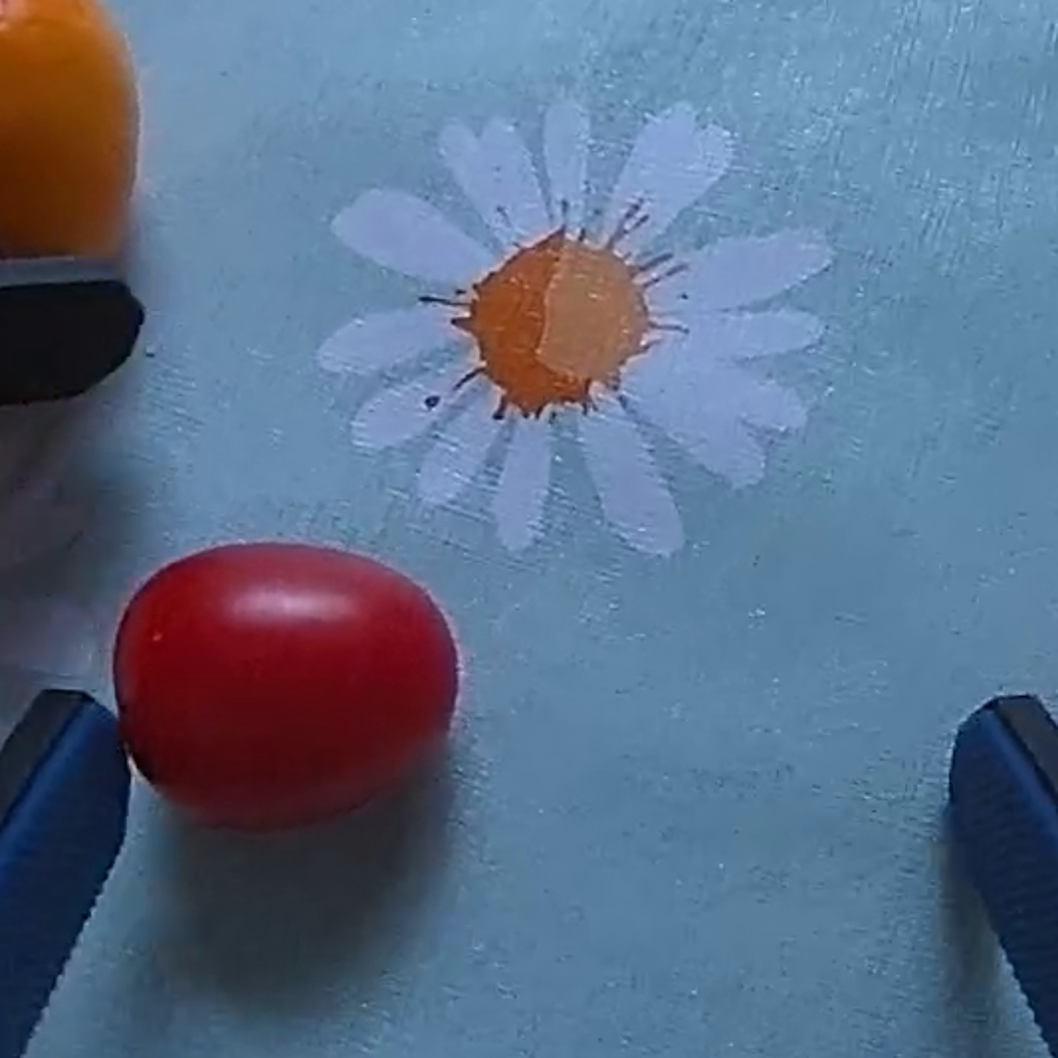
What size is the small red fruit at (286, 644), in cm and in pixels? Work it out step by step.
Real size ≈ 2.9 cm
Edges: (286, 543), (286, 825)
Size in pixels = 825 - 543 = 282 px
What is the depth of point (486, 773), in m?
0.127
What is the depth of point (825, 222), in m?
0.144
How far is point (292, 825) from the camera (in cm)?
11.8
